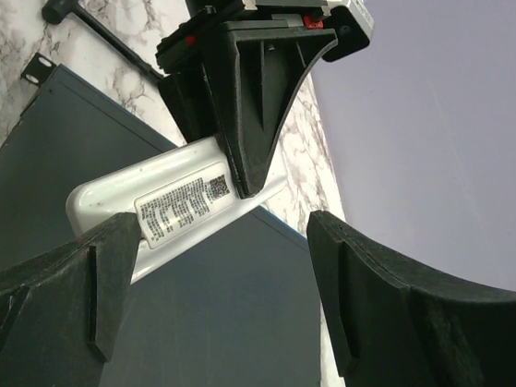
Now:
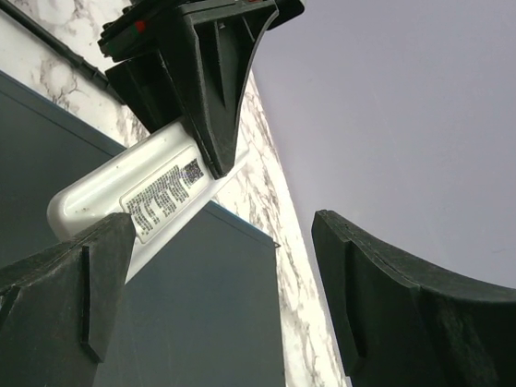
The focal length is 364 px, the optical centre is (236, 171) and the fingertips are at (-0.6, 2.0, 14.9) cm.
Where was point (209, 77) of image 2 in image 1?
[248, 94]
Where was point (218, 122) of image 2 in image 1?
[252, 141]
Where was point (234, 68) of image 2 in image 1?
[281, 91]
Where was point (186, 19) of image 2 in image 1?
[229, 36]
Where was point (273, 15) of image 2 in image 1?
[331, 44]
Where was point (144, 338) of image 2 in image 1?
[186, 329]
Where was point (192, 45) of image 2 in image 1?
[232, 61]
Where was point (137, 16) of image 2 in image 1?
[188, 31]
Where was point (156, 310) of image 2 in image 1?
[199, 305]
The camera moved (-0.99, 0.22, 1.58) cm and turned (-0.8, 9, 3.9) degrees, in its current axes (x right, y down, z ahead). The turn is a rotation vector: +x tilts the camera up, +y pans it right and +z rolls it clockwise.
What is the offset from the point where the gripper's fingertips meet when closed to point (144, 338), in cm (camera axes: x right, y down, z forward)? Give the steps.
Match in image 1: (186, 329)
Lens distortion: small
Without the rotation = (186, 329) rotated by (0.8, -9, -3.9) degrees = (138, 333)
Parallax in x = 138 - 144 = -6 px, too small to triangulate
Depth ≈ 31.7 cm
Right of the camera ≈ -8.1 cm
Down from the camera ≈ 14.7 cm
Offset = (right, down, depth) - fingertips = (-8.1, 14.7, 31.7) - (-0.6, 2.0, 14.9) = (-7.5, 12.7, 16.8) cm
Between the fingers? no
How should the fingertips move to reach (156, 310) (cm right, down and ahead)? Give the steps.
Match in image 1: (199, 305)
Lens distortion: small
Without the rotation = (199, 305) rotated by (0.8, -9, -3.9) degrees = (150, 307)
Parallax in x = 150 - 156 = -6 px, too small to triangulate
Depth ≈ 33.9 cm
Right of the camera ≈ -7.6 cm
Down from the camera ≈ 13.0 cm
Offset = (right, down, depth) - fingertips = (-7.6, 13.0, 33.9) - (-0.6, 2.0, 14.9) = (-7.0, 11.0, 19.0) cm
Between the fingers? no
